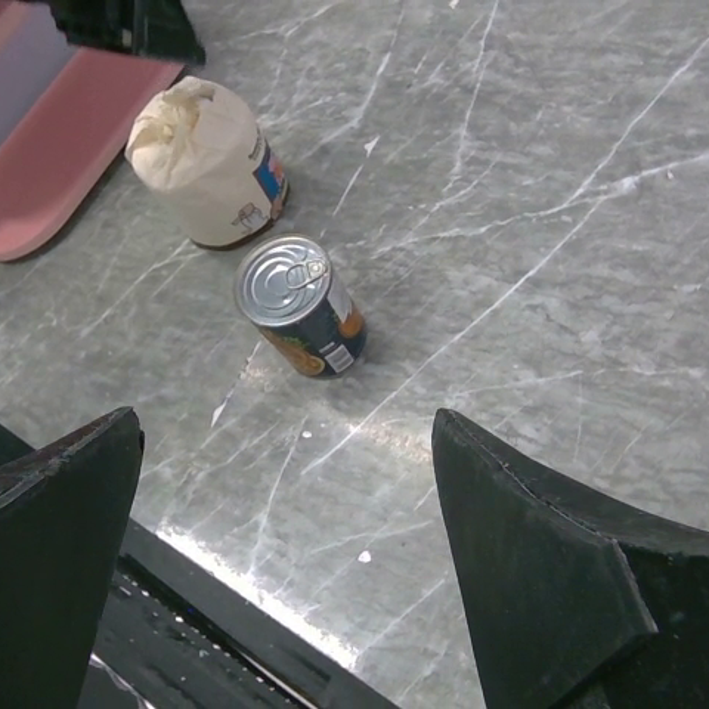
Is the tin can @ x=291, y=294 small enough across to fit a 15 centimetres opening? yes
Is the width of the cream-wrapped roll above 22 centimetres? no
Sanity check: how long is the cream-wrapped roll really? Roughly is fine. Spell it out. fifteen centimetres
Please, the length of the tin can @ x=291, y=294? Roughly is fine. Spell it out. twelve centimetres
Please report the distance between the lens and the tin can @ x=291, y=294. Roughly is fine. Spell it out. forty-one centimetres
